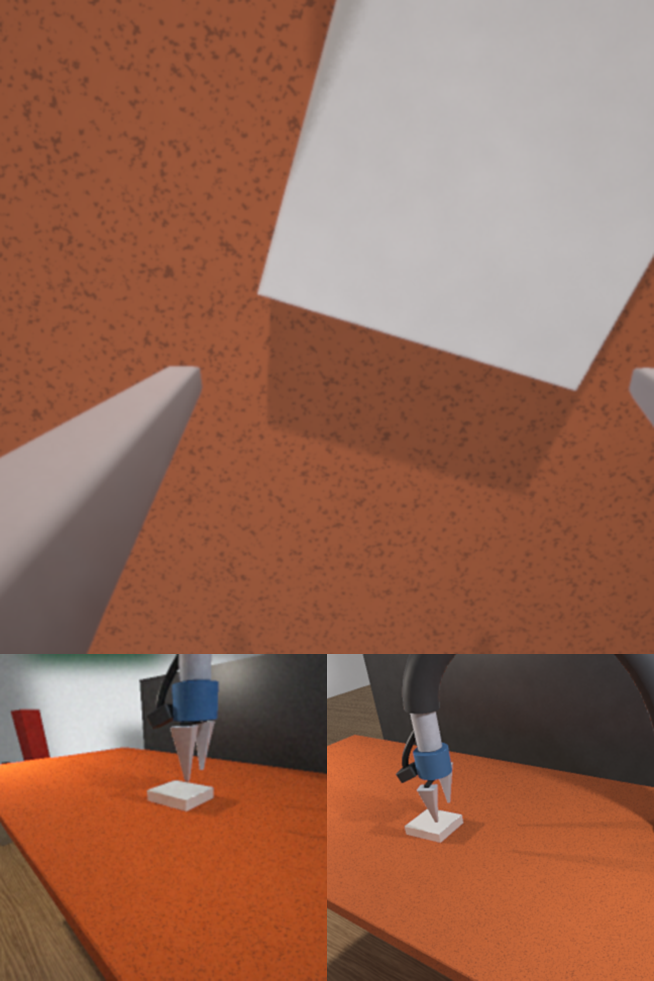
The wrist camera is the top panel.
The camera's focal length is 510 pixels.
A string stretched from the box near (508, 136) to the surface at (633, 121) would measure 0.026 meters.
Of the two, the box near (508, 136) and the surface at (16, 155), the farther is the surface at (16, 155).
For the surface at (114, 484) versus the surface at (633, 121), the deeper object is the surface at (633, 121).
